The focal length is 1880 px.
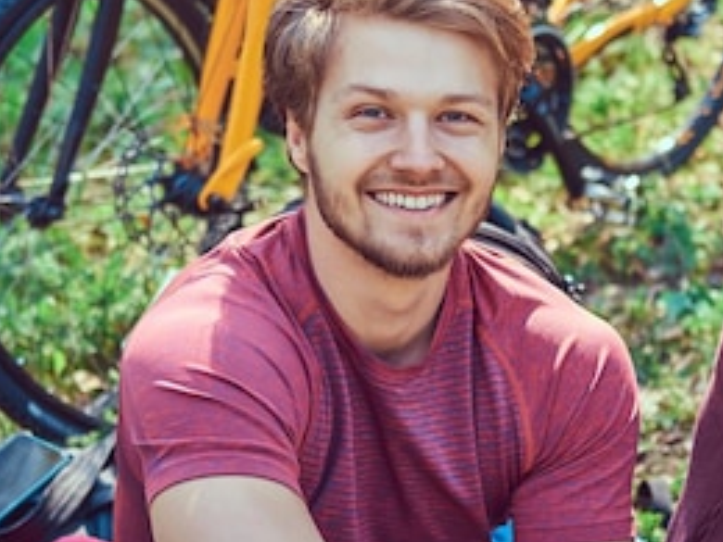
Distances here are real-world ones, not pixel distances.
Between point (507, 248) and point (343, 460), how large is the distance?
2.36ft

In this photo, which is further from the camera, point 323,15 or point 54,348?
point 54,348

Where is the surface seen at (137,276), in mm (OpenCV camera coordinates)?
(-513, 13, 4328)

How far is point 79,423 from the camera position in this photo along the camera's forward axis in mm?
3668

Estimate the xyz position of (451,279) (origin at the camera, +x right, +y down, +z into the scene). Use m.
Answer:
(0.12, 0.01, 2.41)

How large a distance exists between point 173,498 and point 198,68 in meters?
2.02

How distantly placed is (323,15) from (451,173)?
0.89 ft

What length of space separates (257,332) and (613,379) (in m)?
0.47

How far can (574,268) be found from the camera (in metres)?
4.46

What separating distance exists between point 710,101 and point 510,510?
2.78m

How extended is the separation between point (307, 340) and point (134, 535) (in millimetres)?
318

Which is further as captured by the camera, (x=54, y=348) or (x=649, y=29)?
(x=649, y=29)

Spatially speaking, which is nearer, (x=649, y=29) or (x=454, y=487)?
(x=454, y=487)

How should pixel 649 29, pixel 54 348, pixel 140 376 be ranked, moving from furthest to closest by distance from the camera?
pixel 649 29 → pixel 54 348 → pixel 140 376

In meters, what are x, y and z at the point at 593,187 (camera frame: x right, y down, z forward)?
(0.56, -0.20, 4.55)

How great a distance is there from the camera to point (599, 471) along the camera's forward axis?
2379 mm

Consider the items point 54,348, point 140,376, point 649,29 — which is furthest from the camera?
point 649,29

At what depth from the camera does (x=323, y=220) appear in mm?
2361

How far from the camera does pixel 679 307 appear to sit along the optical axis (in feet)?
14.0

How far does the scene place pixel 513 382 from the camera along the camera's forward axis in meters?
2.36

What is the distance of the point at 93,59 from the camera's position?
367cm

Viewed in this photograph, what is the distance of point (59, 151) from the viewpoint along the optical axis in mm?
3609

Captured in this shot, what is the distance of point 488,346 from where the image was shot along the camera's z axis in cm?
237
